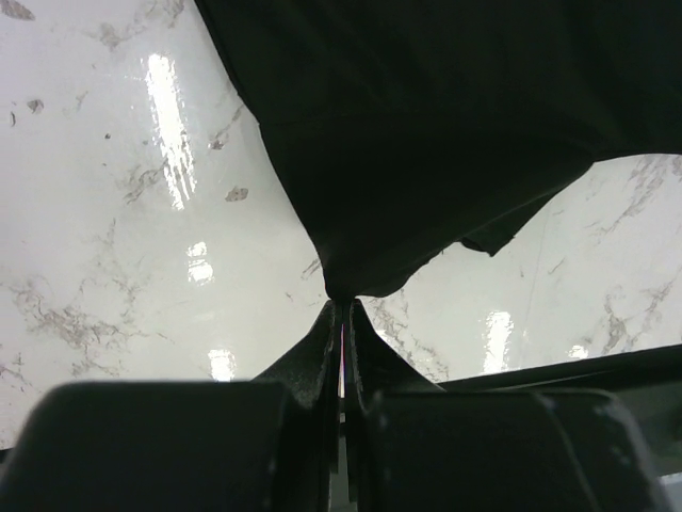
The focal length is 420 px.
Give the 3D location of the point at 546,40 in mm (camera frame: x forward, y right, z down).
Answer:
(194, 93, -102)

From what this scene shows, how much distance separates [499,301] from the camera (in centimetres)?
25.6

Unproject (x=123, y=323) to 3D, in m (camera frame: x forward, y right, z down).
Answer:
(0.217, -0.117, 0.034)

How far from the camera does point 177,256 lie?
0.207 m

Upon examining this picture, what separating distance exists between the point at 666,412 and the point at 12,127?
1.530 feet

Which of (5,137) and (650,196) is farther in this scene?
(650,196)

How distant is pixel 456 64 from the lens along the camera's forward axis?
192 mm

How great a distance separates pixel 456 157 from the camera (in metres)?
0.206

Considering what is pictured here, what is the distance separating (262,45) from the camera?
17.2cm

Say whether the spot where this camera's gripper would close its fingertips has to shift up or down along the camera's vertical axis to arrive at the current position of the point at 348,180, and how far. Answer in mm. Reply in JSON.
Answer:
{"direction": "up", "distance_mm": 56}

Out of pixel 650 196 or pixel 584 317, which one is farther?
pixel 584 317

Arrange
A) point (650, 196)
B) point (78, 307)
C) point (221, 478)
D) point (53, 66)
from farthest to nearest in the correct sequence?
point (650, 196) > point (78, 307) > point (53, 66) > point (221, 478)

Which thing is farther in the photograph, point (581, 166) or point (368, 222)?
point (581, 166)

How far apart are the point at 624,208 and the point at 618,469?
0.262 m

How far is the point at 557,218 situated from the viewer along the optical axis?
23.8cm

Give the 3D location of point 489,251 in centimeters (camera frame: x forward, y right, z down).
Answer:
(23.6, 8.1, -0.4)

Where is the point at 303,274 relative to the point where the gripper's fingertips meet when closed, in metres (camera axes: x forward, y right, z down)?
(0.075, -0.022, -0.010)

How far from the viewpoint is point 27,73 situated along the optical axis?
0.163m

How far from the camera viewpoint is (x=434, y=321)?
0.254 metres

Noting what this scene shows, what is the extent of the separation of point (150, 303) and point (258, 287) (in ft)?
0.182

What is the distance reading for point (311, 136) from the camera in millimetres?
194

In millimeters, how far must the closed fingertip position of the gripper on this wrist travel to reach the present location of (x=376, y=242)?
56

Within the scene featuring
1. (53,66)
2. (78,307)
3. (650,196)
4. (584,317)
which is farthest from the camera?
(584,317)

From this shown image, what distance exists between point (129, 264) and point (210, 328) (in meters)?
0.054

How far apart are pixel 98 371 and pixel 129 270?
0.067m

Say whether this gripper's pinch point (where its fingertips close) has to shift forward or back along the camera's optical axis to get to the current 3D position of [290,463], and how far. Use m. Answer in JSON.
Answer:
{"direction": "back", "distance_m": 0.107}

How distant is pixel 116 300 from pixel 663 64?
299 mm
